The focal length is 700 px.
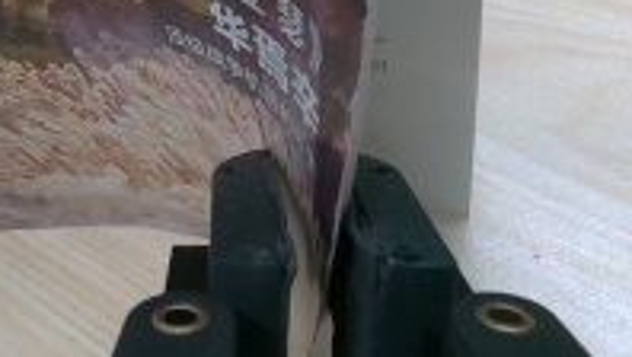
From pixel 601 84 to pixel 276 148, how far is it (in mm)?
115

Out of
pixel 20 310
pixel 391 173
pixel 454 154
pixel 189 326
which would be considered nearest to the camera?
pixel 189 326

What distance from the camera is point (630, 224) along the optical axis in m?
0.16

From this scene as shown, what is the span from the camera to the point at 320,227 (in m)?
0.09

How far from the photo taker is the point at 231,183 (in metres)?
0.09

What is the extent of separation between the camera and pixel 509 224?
160 millimetres

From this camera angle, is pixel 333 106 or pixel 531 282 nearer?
pixel 333 106

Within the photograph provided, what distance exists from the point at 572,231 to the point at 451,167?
0.03 m

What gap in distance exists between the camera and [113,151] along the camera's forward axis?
136mm

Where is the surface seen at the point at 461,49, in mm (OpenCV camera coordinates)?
(21, -19, 106)

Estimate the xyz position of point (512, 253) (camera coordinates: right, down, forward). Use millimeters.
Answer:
(42, 16, 156)

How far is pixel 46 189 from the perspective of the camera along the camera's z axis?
160 mm

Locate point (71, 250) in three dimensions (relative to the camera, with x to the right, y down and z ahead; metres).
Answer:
(-0.063, 0.018, 0.173)

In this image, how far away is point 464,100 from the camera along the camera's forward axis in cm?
12.0

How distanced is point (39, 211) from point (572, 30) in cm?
14.7

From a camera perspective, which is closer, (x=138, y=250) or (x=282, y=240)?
(x=282, y=240)

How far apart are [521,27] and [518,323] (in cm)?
13.7

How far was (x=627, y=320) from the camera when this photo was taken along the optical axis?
145 mm

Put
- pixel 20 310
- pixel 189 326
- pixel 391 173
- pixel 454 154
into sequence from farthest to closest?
1. pixel 20 310
2. pixel 454 154
3. pixel 391 173
4. pixel 189 326

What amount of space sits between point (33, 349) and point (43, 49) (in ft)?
0.29

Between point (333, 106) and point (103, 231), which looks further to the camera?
point (103, 231)

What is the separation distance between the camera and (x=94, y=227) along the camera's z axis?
0.576ft

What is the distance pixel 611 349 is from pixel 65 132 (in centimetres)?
11.4
